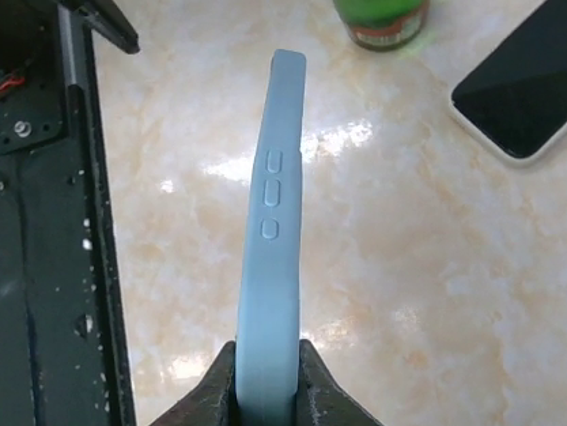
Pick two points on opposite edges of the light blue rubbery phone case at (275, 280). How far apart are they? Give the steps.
Physical span ≈ 1.2 cm
Edges: (242, 279), (297, 281)
Apparent span = √((297 − 242)² + (281 − 279)²) = 55 px
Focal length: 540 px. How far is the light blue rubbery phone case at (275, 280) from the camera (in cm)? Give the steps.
Depth = focal length × physical span / apparent span = 540 × 1.2 / 55 = 11.8 cm
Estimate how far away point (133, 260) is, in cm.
41.7
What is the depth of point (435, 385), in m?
0.35
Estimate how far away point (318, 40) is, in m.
0.41
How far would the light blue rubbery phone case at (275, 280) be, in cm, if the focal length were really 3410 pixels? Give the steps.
Depth = focal length × physical span / apparent span = 3410 × 1.2 / 55 = 74.4 cm
